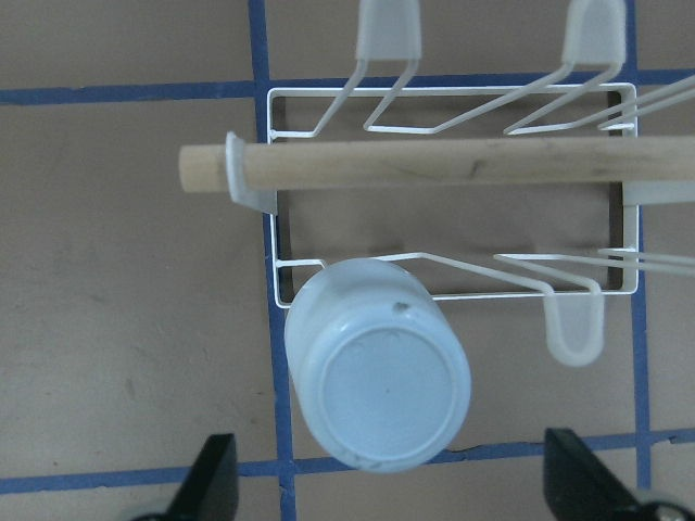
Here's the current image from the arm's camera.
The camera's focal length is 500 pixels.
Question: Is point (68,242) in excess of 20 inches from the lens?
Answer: no

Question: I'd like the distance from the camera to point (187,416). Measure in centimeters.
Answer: 31.8 centimeters

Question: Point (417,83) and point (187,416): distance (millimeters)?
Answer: 256 millimeters

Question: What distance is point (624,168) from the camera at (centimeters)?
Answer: 14.9 centimeters

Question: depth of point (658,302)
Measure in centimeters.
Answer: 33.4 centimeters

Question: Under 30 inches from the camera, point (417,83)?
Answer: yes

